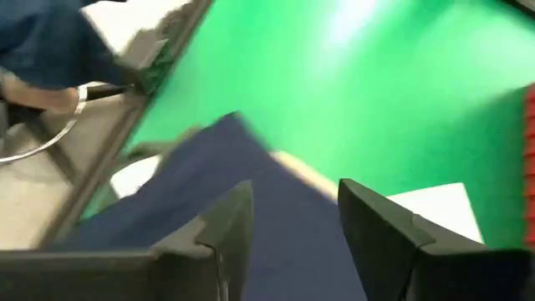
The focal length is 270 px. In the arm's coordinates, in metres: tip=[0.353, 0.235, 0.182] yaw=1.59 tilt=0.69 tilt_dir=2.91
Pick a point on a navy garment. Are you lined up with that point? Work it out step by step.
Navy garment: at (138, 224)
Going straight down, the gripper lands at: (242, 222)
Offset right in the picture: about -0.077 m
Offset up in the picture: about -0.009 m
Picture right, in the arm's axes = (cos(yaw), sin(yaw)) = (cos(1.59), sin(1.59)) = (-0.019, 1.000)
Picture up, in the arm's axes = (-sin(yaw), cos(yaw)) = (-1.000, -0.019)
Move = offset right * picture right + offset up * picture up = -0.077 * (-0.019, 1.000) + (-0.009) * (-1.000, -0.019) = (0.010, -0.077) m
Goal = tip + move = (0.353, 0.235) + (0.010, -0.077) = (0.363, 0.158) m
Distance to move = sqrt(0.010^2 + (-0.077)^2) = 0.078 m
Lined up (within 0.02 m)? 0.078 >= 0.02, so no
